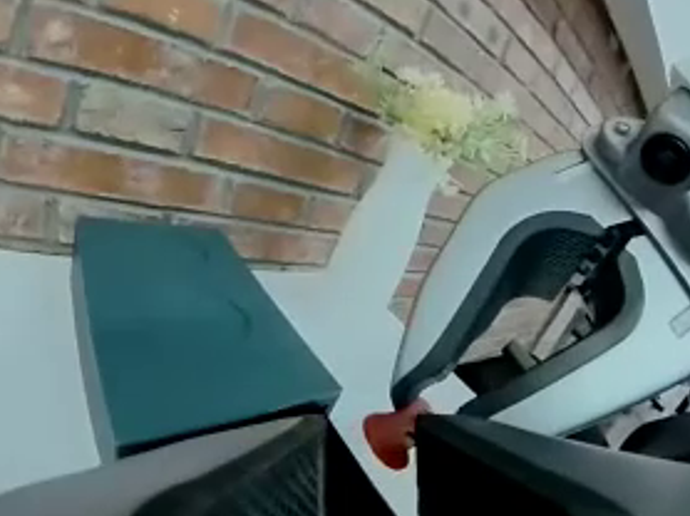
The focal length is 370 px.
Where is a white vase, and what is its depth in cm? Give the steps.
Location: (371, 256)
Opposite edges: (353, 210), (416, 239)
Span in the image = √((416 − 353)² + (239 − 210)²) = 69 px
True span ≈ 8.3 cm
Depth = focal length × true span ÷ span in the image = 370 × 8.3 ÷ 69 = 44.5 cm
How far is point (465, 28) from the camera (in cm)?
51.7
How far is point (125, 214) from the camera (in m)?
0.368
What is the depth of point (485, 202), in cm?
13.7
